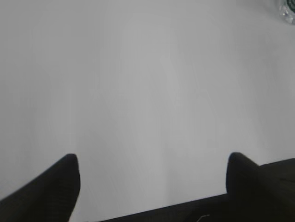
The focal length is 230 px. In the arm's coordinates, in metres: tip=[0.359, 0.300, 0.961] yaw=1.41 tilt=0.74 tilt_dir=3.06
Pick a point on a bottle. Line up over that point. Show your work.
Bottle: pixel (288, 10)
Where the gripper would land: (160, 183)
Error right in the picture ≈ 0.209 m
Error up in the picture ≈ 0.264 m
Picture right, in the arm's axes = (cos(yaw), sin(yaw)) = (cos(1.41), sin(1.41)) = (0.160, 0.987)
Picture up, in the arm's axes = (-sin(yaw), cos(yaw)) = (-0.987, 0.160)
Move = error right × picture right + error up × picture up = 0.209 × (0.160, 0.987) + 0.264 × (-0.987, 0.160) = (-0.227, 0.249) m
Goal = tip + move = (0.359, 0.300) + (-0.227, 0.249) = (0.132, 0.549) m
Distance to move = √((-0.227)² + 0.249²) = 0.337 m
Lined up already (within 0.02 m)? 0.337 ≥ 0.02, so no
